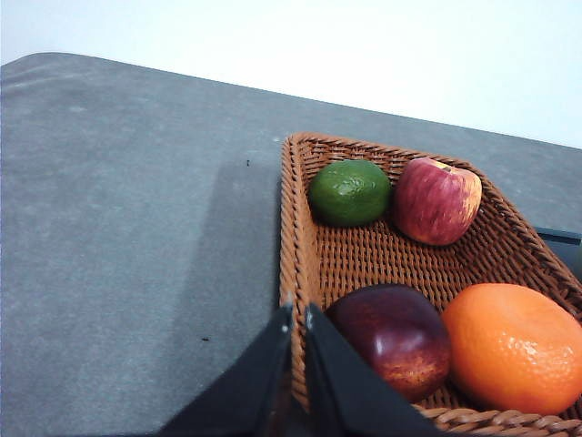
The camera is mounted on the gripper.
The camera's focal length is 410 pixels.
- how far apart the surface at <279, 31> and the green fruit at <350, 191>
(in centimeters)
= 41.9
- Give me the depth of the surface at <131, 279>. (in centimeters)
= 28.5
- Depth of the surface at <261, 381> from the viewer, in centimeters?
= 8.4
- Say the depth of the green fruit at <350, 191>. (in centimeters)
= 33.6
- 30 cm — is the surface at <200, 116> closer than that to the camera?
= no
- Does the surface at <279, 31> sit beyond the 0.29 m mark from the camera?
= yes
